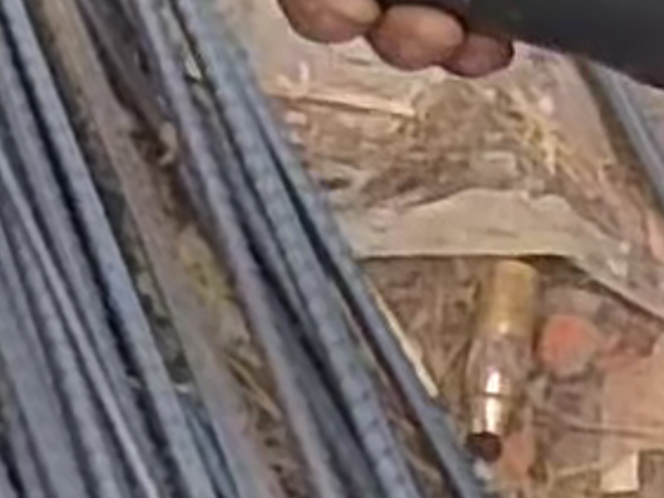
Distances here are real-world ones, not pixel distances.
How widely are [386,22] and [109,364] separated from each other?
0.18 metres

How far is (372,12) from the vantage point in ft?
1.34

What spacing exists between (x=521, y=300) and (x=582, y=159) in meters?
0.07

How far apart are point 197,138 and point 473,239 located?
0.10 meters

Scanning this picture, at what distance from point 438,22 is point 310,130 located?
0.21 meters

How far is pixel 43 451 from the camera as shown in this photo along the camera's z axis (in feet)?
1.68

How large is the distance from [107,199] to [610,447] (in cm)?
19.1

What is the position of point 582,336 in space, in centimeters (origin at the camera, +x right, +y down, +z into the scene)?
(8.7, 3.1, 59.5)

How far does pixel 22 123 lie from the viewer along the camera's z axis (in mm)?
576

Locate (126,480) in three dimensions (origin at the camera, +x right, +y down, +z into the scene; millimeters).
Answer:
(-64, 72, 517)

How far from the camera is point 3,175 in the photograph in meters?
0.56

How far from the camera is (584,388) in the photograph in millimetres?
588

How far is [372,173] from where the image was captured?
61.5cm

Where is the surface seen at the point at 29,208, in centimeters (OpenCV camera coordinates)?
(-10.0, -1.3, 55.8)

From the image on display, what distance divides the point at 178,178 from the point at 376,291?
0.08 m

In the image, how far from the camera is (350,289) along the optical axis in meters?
0.59

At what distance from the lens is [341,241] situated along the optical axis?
1.954 feet

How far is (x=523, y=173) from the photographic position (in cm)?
63.2
